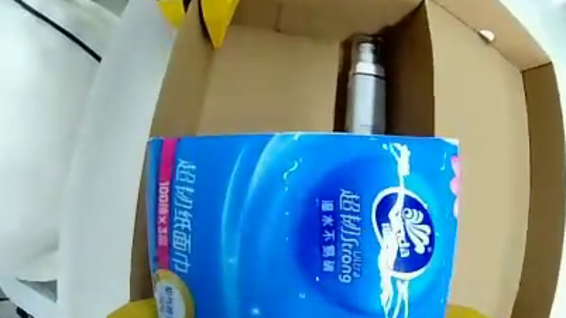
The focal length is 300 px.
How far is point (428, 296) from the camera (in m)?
0.066
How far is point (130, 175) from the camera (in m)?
0.222
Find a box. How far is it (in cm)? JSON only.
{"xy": [491, 235], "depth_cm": 18.1}
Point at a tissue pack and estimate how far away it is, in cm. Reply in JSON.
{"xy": [301, 305], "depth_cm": 6.5}
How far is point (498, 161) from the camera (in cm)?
18.9
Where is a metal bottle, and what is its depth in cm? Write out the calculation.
Pixel: (363, 86)
Edges: (347, 84), (386, 84)
Size in pixels = 386 - 347 = 39 px
True size ≈ 3.1 cm
Distance from the camera = focal length * true size / size in pixels = 300 * 3.1 / 39 = 23.8 cm
